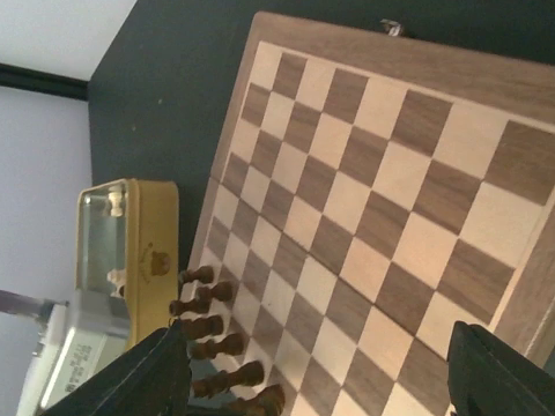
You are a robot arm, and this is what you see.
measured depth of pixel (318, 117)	11.7 in
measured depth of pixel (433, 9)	10.1 in
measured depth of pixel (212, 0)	18.6 in
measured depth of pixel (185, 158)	19.7 in
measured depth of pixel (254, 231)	13.7 in
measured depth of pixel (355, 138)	10.6 in
